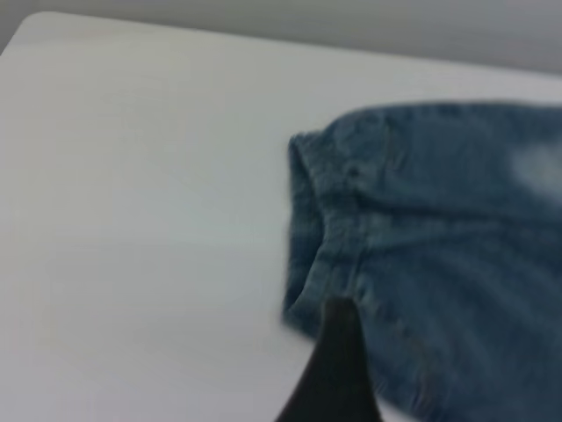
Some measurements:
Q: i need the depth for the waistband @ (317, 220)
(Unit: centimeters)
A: Around 54.4 cm.
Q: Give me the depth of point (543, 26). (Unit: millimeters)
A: 764 mm or so.
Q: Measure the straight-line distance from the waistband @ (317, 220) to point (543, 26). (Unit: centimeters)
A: 48.1 cm or so.
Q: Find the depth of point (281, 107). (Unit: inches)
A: I'd say 25.9 in.
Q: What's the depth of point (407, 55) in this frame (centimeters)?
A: It's about 80.5 cm away.
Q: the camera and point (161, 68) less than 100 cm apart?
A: Yes
